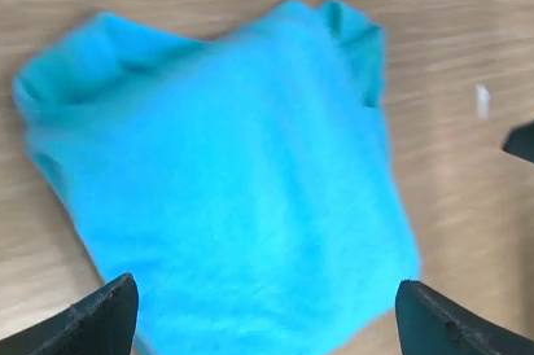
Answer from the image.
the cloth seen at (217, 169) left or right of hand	left
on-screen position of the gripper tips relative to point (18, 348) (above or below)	above
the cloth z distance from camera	10.3 in
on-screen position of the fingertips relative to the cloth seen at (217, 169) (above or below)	below
